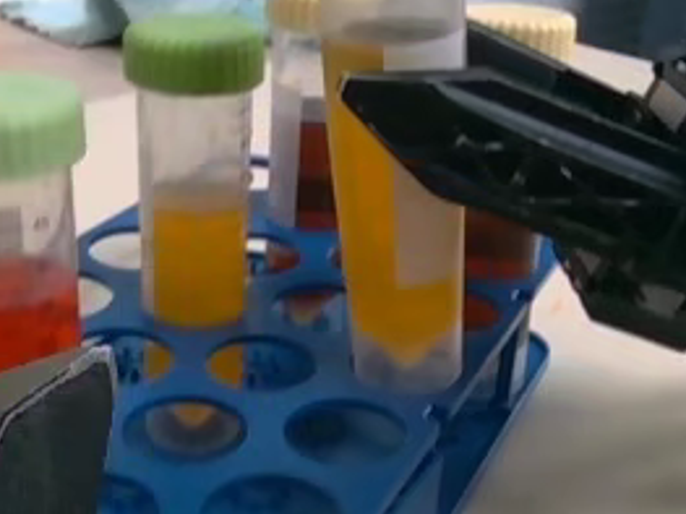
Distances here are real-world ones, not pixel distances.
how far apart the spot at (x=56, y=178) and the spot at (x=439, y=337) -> 0.098 m
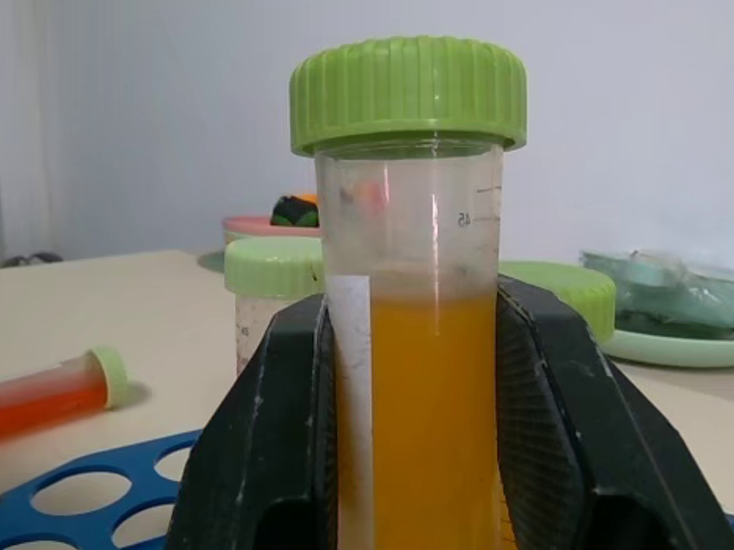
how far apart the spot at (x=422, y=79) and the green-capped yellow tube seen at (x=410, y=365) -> 0.035 m
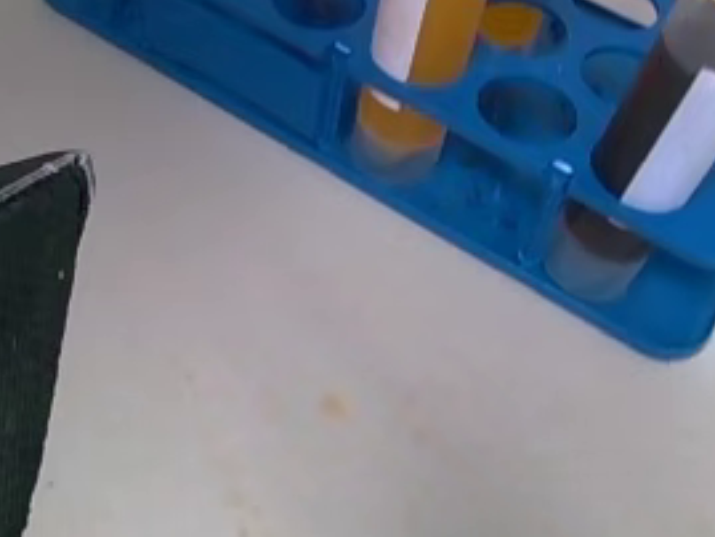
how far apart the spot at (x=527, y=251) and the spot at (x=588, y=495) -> 0.070 m
